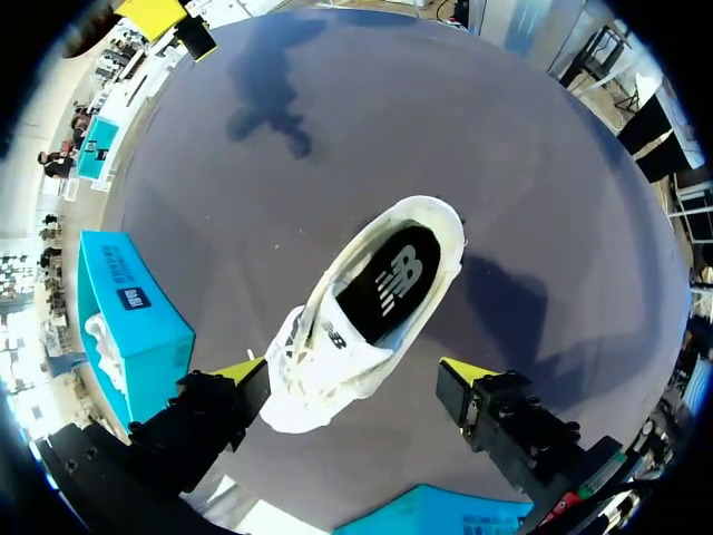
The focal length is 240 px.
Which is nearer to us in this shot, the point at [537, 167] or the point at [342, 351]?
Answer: the point at [342, 351]
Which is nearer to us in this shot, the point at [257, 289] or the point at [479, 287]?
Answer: the point at [479, 287]
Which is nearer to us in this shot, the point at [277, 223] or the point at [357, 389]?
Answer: the point at [357, 389]
